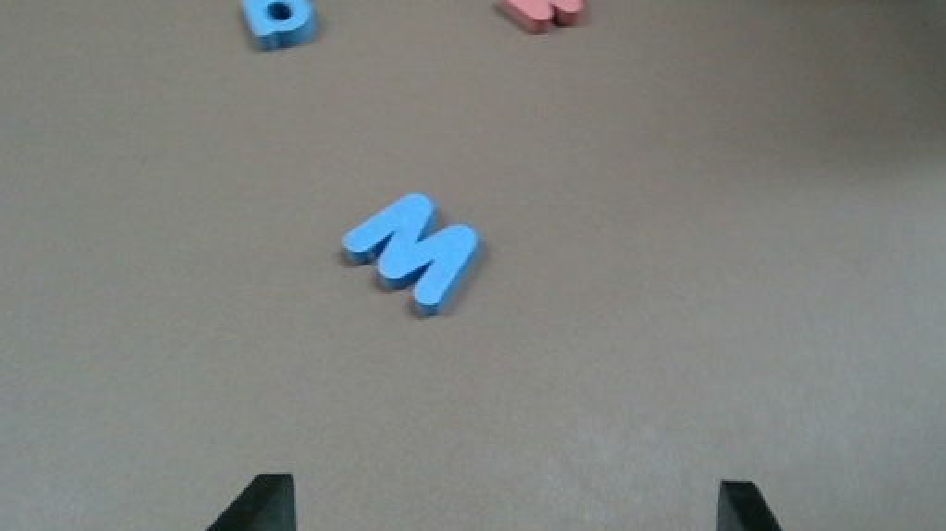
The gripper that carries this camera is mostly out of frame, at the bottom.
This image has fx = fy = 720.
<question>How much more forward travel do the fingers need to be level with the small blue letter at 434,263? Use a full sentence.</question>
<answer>Ignoring sideways offset, the small blue letter at 434,263 is ahead of the fingertips along the approach axis by 6.9 centimeters.</answer>
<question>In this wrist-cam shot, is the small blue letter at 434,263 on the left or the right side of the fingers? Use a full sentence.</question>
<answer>Compared with the jaws, the small blue letter at 434,263 is off to the left.</answer>
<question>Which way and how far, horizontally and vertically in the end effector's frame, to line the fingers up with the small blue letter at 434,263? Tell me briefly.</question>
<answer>Move the gripper 2.8 centimeters left and 5.0 centimeters up.</answer>
